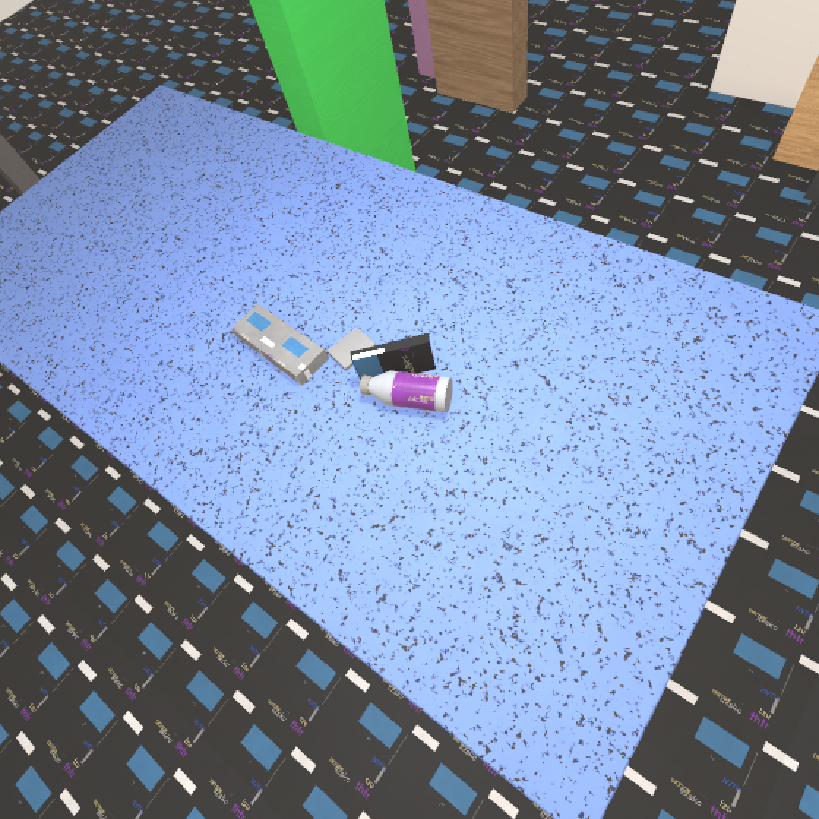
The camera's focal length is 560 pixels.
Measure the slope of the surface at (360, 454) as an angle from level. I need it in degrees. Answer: 0°
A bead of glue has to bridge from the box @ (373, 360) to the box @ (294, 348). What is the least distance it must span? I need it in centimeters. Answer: 7.5cm
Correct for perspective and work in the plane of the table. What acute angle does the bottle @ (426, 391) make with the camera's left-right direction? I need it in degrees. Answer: 14°
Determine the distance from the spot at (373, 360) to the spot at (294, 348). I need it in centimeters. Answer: 16.2cm
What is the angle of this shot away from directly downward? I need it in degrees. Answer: 31°
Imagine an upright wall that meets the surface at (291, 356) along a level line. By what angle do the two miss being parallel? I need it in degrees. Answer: 90°
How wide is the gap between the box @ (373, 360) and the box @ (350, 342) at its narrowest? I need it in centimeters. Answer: 3.0cm
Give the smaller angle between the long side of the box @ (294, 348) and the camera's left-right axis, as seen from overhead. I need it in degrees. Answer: 41°
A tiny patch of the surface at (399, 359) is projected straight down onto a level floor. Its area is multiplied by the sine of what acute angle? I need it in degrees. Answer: 0°
